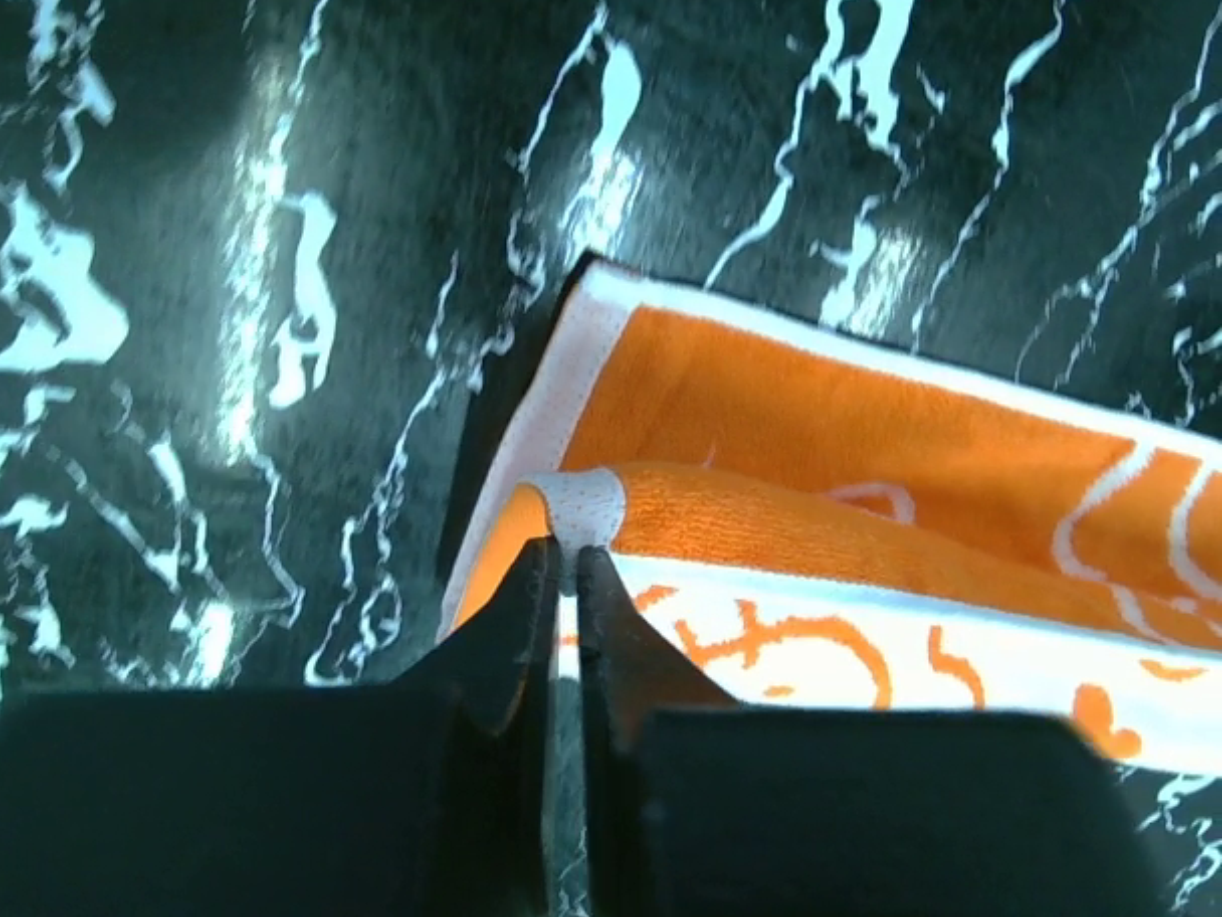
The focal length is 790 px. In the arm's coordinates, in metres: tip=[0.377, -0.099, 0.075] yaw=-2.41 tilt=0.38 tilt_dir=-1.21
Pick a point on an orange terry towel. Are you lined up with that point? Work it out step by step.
Orange terry towel: pixel (853, 523)
Where the gripper would land: (541, 424)
Offset right in the image ≈ 0.071 m
Offset up in the image ≈ -0.014 m
Image right, in the arm's axes = (cos(yaw), sin(yaw)) = (cos(-2.41), sin(-2.41)) = (-0.744, -0.668)
Image up, in the arm's axes = (-sin(yaw), cos(yaw)) = (0.668, -0.744)
Move = offset right × image right + offset up × image up = 0.071 × (-0.744, -0.668) + (-0.014) × (0.668, -0.744) = (-0.062, -0.037) m
Goal = tip + move = (0.377, -0.099) + (-0.062, -0.037) = (0.315, -0.136) m
Distance to move = √((-0.062)² + (-0.037)²) = 0.072 m
Lined up (within 0.02 m)? 0.072 ≥ 0.02, so no
